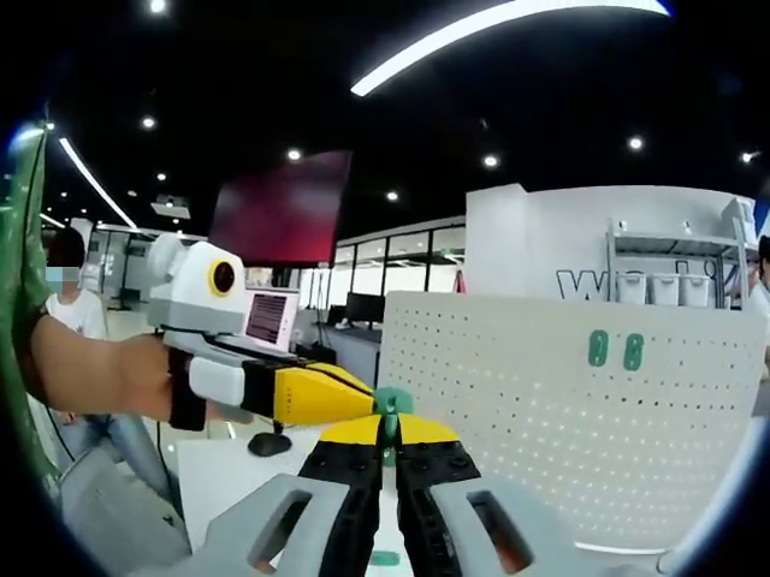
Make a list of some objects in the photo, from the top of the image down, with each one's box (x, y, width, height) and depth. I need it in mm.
large red screen: [209, 151, 142, 117], 671 mm
black monitor: [345, 292, 40, 30], 2978 mm
black monitor: [326, 305, 20, 21], 3016 mm
black computer mouse: [248, 433, 43, 24], 418 mm

